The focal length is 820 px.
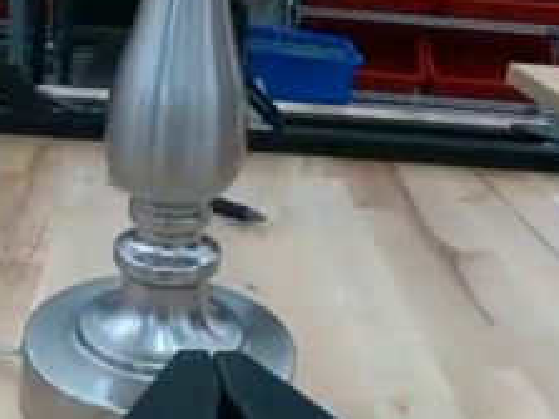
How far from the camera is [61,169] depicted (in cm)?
64.9

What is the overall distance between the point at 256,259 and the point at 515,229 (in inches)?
8.57

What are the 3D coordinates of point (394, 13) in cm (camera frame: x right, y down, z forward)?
(44.9, -80.2, 347.4)

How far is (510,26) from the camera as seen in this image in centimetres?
353.3

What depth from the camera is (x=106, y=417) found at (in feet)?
1.029

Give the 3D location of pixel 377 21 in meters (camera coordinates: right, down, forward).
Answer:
(0.382, -0.779, 3.496)

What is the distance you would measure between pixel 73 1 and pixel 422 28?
4.798 feet

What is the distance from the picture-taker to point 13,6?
2499mm

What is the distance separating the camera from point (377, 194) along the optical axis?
0.676m

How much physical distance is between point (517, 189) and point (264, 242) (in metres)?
0.273

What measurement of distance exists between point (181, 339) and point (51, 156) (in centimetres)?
37.7

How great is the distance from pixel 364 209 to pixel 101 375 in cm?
35.0

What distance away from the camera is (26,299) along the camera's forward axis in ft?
1.451

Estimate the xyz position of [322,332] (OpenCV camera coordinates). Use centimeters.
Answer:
(2.1, 6.9, 45.7)

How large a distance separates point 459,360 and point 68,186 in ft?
1.062

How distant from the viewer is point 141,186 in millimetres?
319

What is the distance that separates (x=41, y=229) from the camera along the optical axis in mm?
535

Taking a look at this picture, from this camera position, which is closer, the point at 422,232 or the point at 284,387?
the point at 284,387

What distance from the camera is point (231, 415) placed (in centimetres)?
8.6
